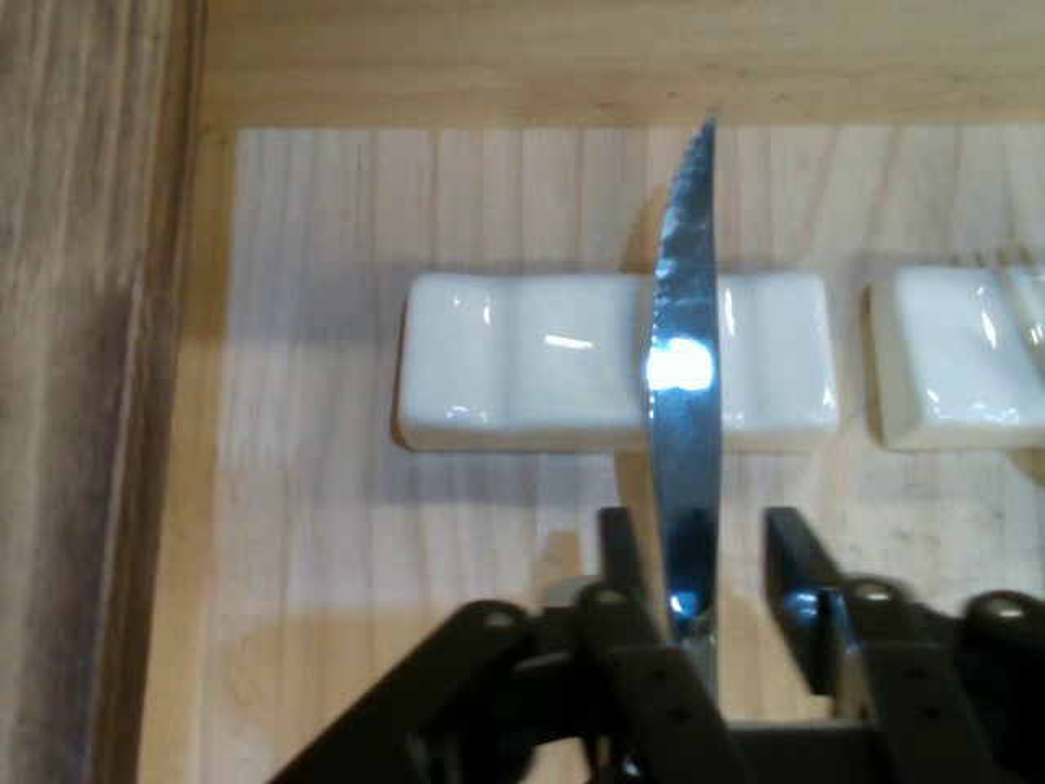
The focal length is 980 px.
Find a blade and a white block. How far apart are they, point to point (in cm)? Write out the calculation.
Blade: at (683, 366), depth ≈ 23.5 cm
White block: at (959, 338), depth ≈ 23.8 cm
Difference in the image plane ≈ 6.6 cm
Depth difference = 23.8 − 23.5 = 0.3 cm
Straight-line distance = √(difference in the image plane² + depth difference²) = √(6.6² + 0.3²) = 6.6 cm
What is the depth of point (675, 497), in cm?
23.3
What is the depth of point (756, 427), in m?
0.235
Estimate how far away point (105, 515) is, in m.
0.146
